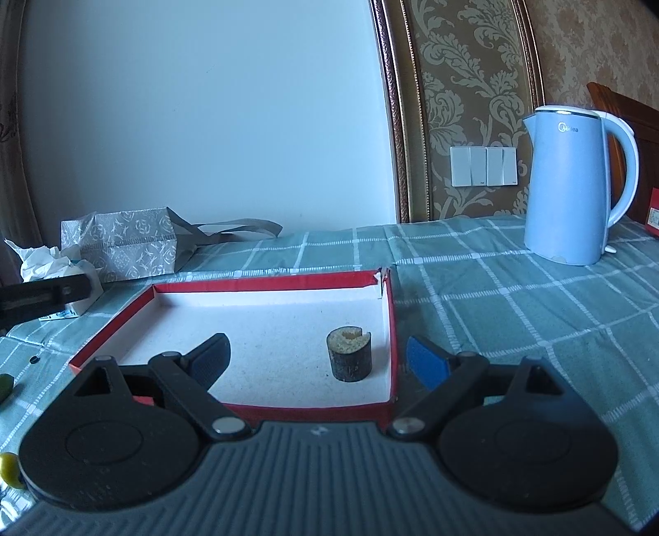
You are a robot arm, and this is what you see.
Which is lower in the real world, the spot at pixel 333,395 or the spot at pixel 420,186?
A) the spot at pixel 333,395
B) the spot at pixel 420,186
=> A)
